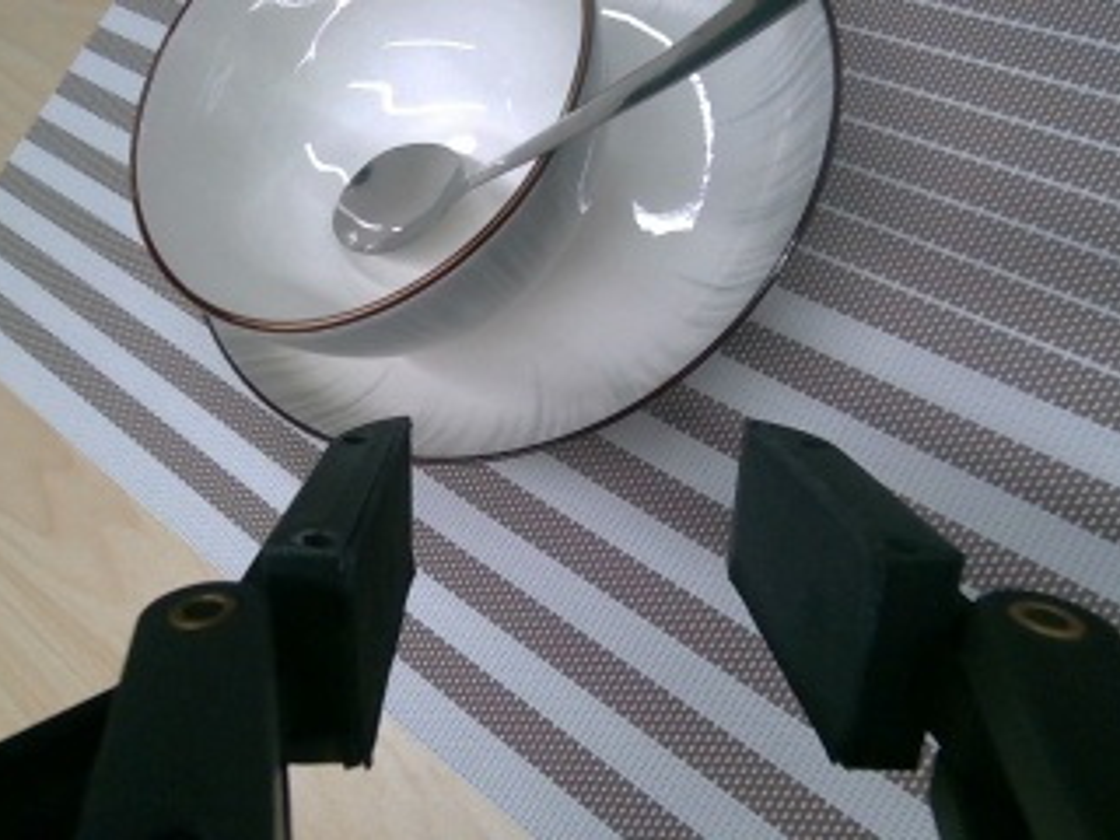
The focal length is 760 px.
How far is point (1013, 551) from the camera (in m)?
0.17
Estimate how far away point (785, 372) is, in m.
0.19
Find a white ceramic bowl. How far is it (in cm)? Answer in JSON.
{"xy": [295, 82], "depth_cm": 20.0}
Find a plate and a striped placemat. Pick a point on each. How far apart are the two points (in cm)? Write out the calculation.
Plate: at (705, 169), depth ≈ 20.2 cm
Striped placemat: at (992, 334), depth ≈ 17.7 cm
Offset across the image ≈ 7.7 cm
Depth offset = 20.2 − 17.7 = 2.5 cm
Total distance = √(offset across the image² + depth offset²) = √(7.7² + 2.5²) = 8.1 cm
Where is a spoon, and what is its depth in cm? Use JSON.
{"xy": [400, 194], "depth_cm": 20.1}
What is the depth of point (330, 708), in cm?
7.6
